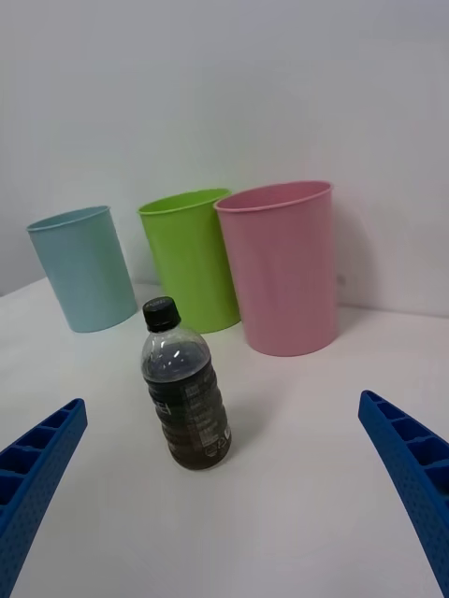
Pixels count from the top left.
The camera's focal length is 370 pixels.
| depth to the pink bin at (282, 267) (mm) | 478 |
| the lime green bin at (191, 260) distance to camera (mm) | 588 |
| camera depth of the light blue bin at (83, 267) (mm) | 690 |
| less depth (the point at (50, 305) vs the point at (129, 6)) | point at (129, 6) |
